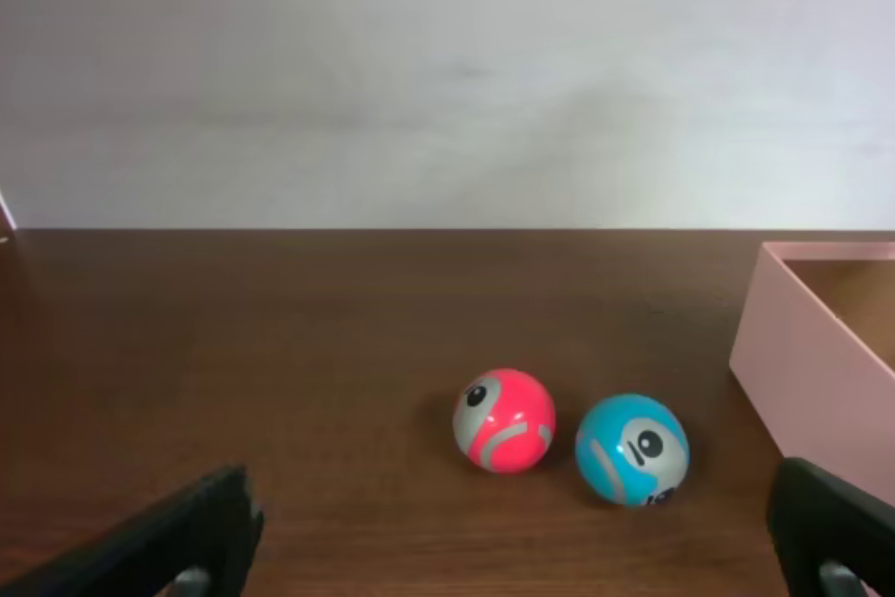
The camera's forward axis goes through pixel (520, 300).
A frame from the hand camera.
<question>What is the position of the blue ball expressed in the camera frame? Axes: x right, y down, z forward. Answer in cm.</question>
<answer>(5.7, 7.4, 26.6)</answer>
